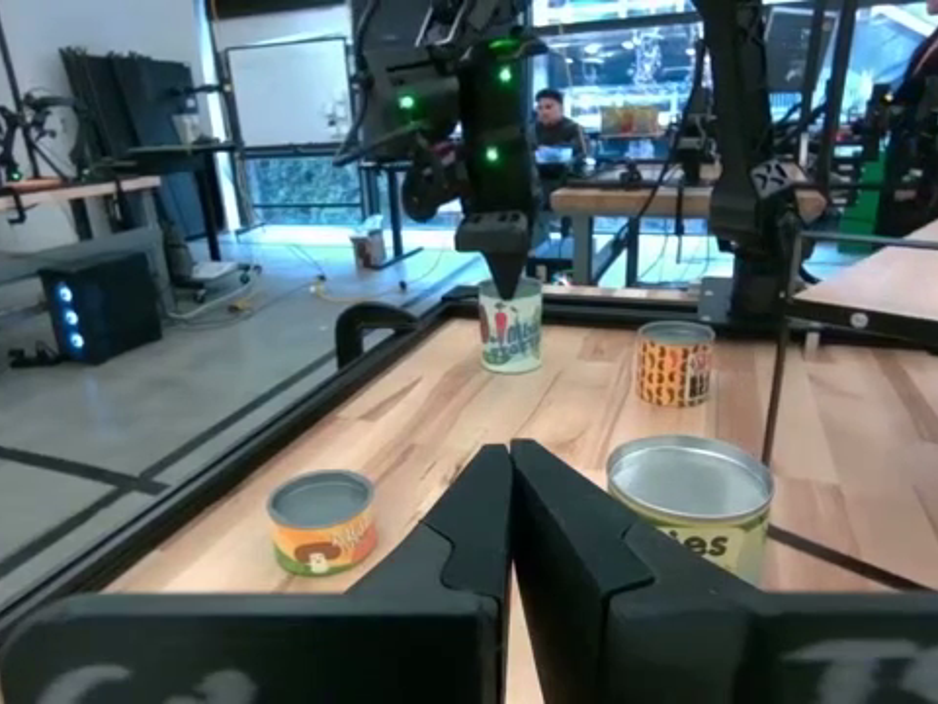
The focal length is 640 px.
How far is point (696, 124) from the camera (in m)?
1.808
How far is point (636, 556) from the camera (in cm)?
6.5
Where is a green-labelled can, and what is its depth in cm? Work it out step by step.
Position in the image: (686, 480)
Endpoints: (617, 448), (767, 527)
Apparent size = sqrt((767 - 617)^2 + (527 - 448)^2) = 170 px
True size: about 6.9 cm
Depth = focal length * true size / apparent size = 640 * 6.9 / 170 = 26.0 cm
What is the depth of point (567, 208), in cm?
194.8
